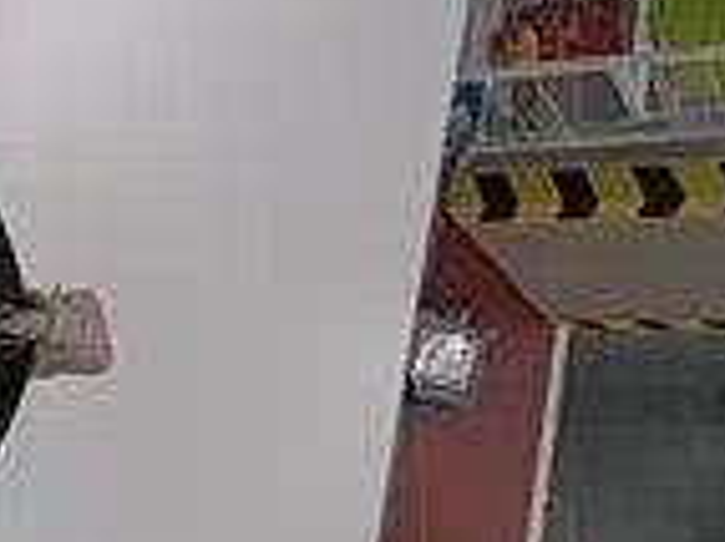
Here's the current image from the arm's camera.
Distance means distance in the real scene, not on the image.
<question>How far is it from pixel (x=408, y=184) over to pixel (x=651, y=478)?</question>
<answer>approximately 3.95 metres</answer>
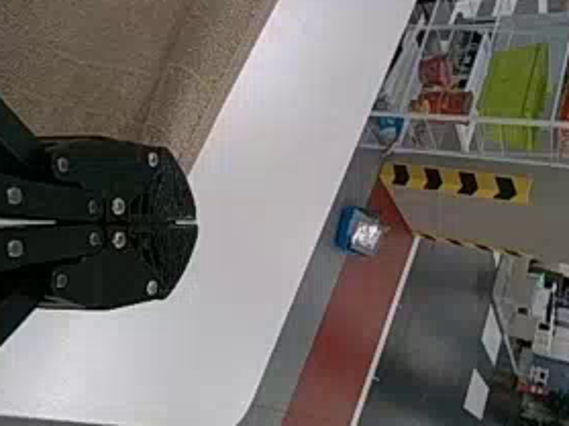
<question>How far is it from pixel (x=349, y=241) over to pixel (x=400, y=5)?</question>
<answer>approximately 1.61 metres</answer>
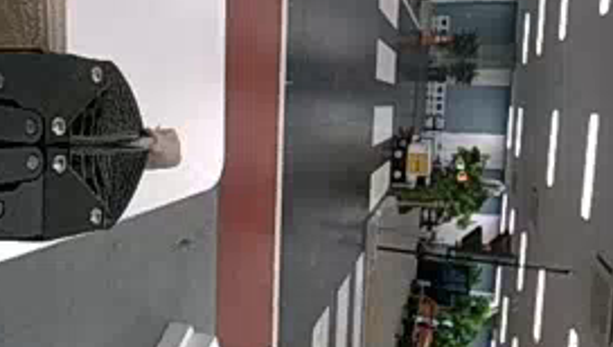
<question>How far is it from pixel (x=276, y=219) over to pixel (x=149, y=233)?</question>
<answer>approximately 1.55 metres</answer>
